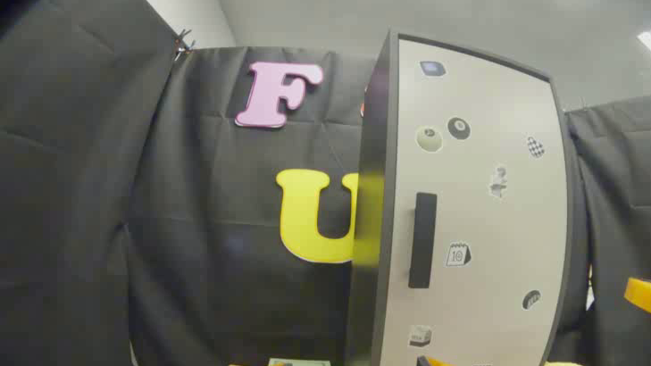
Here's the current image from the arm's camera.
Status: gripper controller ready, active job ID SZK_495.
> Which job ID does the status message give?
SZK_495
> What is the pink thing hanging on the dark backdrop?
A letter F
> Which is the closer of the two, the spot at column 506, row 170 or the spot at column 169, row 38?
spot at column 506, row 170
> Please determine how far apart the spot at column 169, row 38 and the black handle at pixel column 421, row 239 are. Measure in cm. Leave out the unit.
132.8
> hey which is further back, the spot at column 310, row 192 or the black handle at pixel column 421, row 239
spot at column 310, row 192
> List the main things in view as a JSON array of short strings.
["pink letter F", "yellow letter U", "black curtain", "light cabinet door with dark edges", "black handle", "stickers", "ceiling"]
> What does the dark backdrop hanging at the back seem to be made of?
It seems to be made of black fabric.
